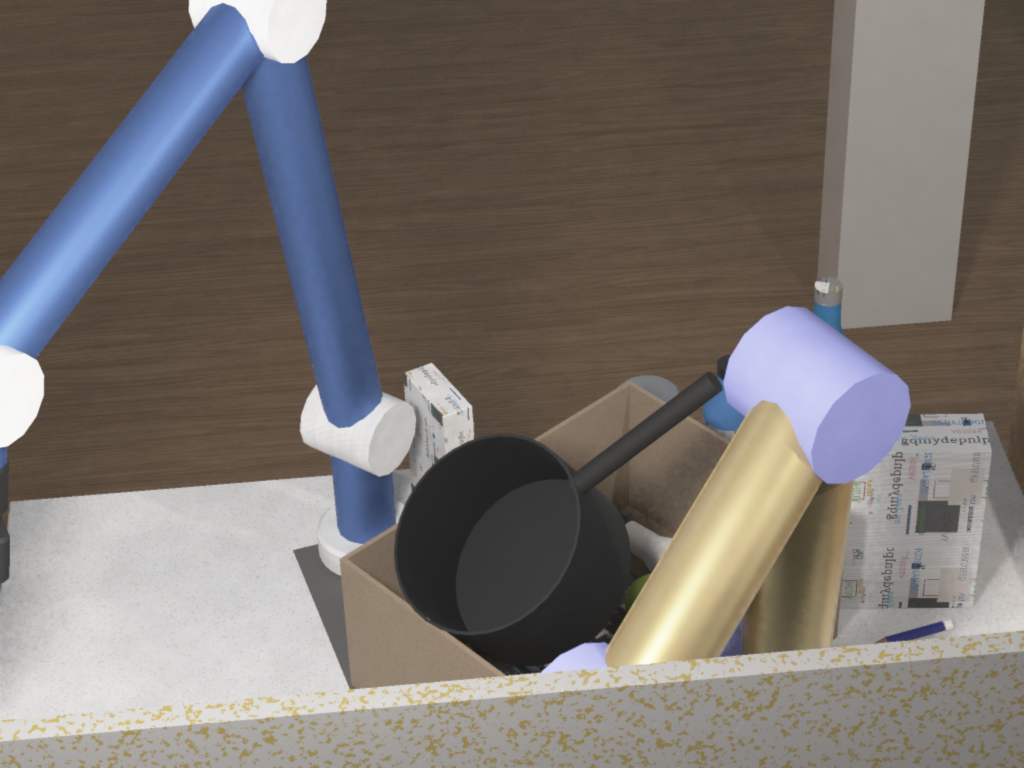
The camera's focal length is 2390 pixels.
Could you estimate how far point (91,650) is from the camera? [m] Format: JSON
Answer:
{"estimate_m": 2.47}
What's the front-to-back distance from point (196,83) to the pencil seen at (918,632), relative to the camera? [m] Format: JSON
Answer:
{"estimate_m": 0.41}
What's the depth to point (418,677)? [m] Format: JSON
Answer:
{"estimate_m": 2.30}
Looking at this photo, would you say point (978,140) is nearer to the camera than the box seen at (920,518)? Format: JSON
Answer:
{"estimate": false}
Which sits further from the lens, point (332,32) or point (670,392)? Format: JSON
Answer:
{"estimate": "point (332,32)"}
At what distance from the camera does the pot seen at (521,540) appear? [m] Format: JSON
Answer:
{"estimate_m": 2.36}
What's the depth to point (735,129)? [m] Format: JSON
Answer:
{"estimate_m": 4.67}
